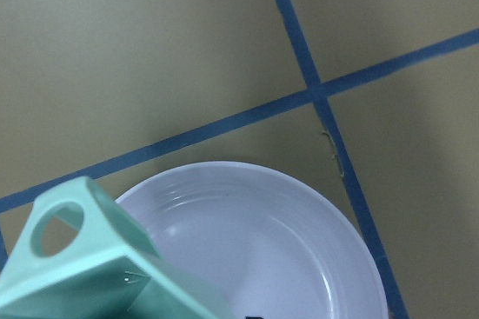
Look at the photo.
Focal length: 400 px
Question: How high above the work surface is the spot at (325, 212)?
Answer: 21 mm

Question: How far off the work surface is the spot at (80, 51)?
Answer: 0 mm

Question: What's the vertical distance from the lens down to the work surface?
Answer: 273 mm

